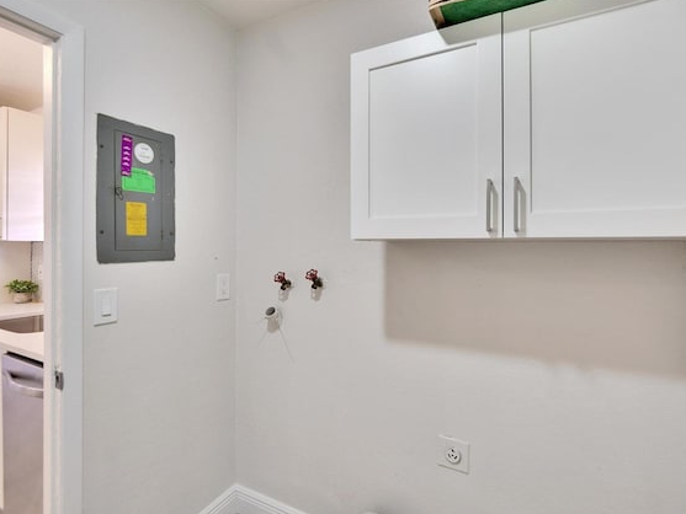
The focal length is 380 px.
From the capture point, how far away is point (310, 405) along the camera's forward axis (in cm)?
171

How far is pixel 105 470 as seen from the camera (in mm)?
1407

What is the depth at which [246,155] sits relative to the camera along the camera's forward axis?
6.17 ft

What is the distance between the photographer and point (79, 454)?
1327 mm

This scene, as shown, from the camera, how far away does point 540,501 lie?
1.24 metres

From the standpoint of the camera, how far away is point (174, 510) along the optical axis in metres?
1.66

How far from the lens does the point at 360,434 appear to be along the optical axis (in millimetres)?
1583

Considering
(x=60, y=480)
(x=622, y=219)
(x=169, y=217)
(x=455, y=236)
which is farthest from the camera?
(x=169, y=217)

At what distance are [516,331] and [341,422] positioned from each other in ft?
2.72

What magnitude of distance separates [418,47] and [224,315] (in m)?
1.42

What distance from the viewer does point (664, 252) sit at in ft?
3.48

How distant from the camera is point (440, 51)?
42.7 inches

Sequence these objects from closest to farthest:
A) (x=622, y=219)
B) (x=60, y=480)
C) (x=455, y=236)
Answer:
(x=622, y=219) → (x=455, y=236) → (x=60, y=480)

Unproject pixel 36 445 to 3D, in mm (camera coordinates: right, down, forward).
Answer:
(-1224, 757, 1571)

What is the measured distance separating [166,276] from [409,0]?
4.79 ft

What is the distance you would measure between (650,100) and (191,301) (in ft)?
5.64

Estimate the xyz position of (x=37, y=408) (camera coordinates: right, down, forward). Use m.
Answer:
(-1.21, 0.60, 1.55)

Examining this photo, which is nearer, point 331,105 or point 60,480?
point 60,480

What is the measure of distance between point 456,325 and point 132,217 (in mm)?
1289

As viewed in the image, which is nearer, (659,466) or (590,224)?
(590,224)

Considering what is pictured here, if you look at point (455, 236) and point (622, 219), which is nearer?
point (622, 219)

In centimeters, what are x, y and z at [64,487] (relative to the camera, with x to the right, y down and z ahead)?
(-92, 76, 129)

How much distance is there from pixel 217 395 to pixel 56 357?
0.73 metres
